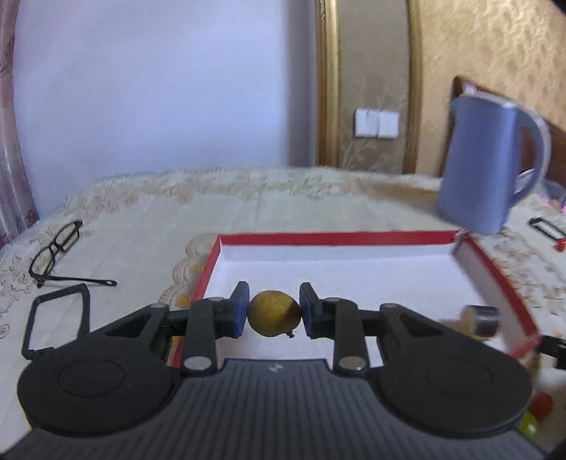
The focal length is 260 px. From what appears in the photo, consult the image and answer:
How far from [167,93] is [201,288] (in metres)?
0.778

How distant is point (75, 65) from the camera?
2.027 ft

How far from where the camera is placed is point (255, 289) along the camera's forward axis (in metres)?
0.260

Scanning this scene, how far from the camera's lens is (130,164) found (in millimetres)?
826

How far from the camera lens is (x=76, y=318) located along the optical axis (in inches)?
8.17

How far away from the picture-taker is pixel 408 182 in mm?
555

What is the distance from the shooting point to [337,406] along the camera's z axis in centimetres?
4.5

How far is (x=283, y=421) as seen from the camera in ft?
0.138

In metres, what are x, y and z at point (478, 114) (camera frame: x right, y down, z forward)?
(0.318, -0.172, 0.296)

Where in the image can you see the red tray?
[331, 237]

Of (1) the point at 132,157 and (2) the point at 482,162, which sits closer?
(2) the point at 482,162

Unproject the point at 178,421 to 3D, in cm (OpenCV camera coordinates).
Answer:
(-2.0, 4.0, 3.9)

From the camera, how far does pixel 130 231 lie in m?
0.367

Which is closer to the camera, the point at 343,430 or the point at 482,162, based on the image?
the point at 343,430

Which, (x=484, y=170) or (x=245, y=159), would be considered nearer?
(x=484, y=170)

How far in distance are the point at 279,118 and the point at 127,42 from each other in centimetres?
61.8

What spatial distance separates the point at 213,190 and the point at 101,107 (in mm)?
637

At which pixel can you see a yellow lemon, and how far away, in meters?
[274,317], 0.122 meters

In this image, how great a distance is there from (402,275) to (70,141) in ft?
3.587
